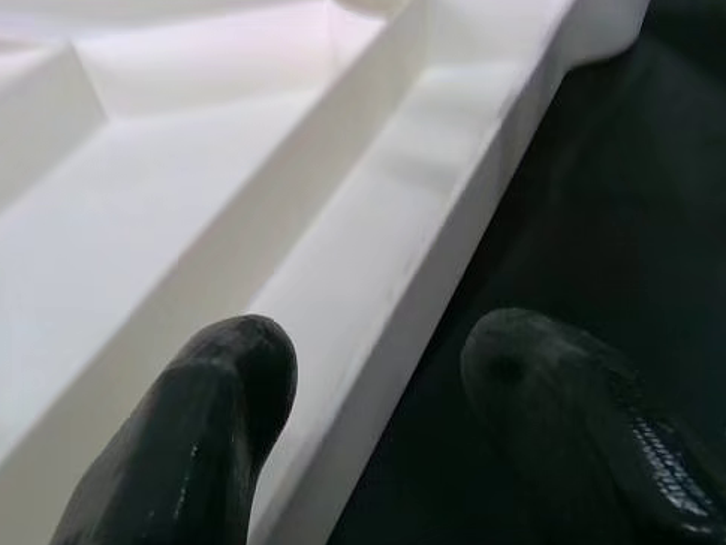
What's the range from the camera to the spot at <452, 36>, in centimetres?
Depth: 22.8 cm.
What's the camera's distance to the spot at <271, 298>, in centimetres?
16.0 cm.
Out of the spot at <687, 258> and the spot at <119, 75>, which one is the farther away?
That would be the spot at <119, 75>.
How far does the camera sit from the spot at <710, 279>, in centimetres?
Somewhere near 17.4 cm.
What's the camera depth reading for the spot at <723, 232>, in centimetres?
Approximately 18.4 cm.
